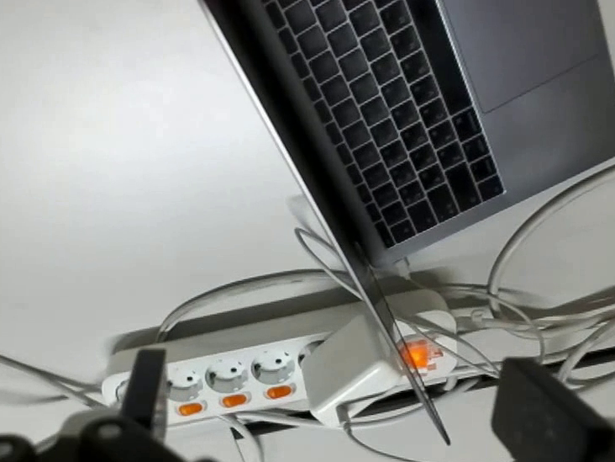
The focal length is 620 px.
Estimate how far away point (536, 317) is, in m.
0.572
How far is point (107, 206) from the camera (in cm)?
51.0
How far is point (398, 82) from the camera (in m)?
0.445
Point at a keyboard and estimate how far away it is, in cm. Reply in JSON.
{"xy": [368, 47], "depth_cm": 43.3}
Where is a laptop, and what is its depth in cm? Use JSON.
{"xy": [438, 102], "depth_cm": 45.4}
